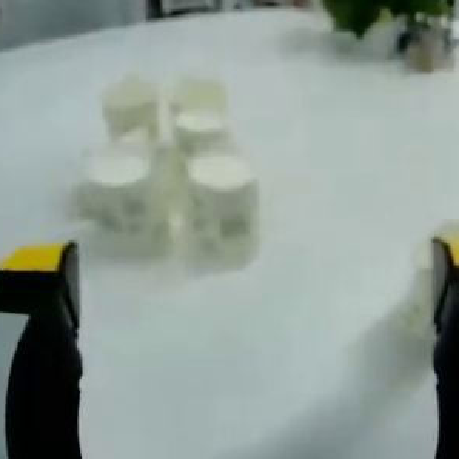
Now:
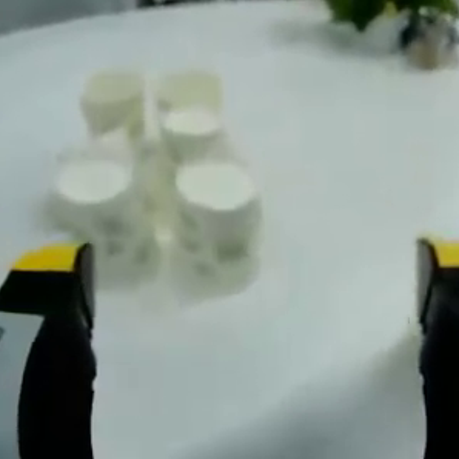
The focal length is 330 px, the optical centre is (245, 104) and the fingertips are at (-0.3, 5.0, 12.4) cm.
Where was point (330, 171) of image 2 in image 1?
[327, 168]
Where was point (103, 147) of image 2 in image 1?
[124, 146]
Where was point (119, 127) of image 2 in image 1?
[137, 128]
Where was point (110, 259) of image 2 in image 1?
[128, 241]
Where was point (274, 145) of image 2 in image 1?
[276, 145]
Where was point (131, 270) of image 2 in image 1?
[147, 253]
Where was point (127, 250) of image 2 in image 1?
[144, 232]
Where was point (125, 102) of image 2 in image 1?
[141, 107]
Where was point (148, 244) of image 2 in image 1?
[163, 228]
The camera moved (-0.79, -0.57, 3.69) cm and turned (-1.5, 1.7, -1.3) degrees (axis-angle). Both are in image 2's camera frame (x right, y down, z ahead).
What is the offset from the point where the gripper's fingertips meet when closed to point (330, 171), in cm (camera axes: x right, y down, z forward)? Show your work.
Match in image 1: (327, 168)
Lens distortion: small
With the camera's turn undone = (327, 168) rotated by (1.5, -1.7, 1.3) degrees = (315, 160)
Disparity in x = 315 - 330 = -15 px
Pixels from centre = 315 - 245 = 70 px
Depth = (focal length · move right - pixels from centre · move ahead) / disparity = (330 · (-0.79) - 70 · 3.69) / (-15) = (-260.7 - 258.3) / (-15) = -519 / (-15) = 34.6 cm
Right of the camera ≈ 9.3 cm
Down from the camera ≈ 7.3 cm
From the fingertips = (right, down, depth) - fingertips = (9.3, 7.3, 34.6) - (-0.3, 5.0, 12.4) = (9.6, 2.3, 22.2) cm
Between the fingers? no
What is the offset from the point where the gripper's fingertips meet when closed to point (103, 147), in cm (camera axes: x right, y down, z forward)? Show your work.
Match in image 1: (124, 146)
Lens distortion: too large to triangulate
Depth ≈ 23.1 cm
Right of the camera ≈ -10.7 cm
Down from the camera ≈ 3.2 cm
From the fingertips = (right, down, depth) - fingertips = (-10.7, 3.2, 23.1) - (-0.3, 5.0, 12.4) = (-10.4, -1.8, 10.7) cm
Between the fingers? no
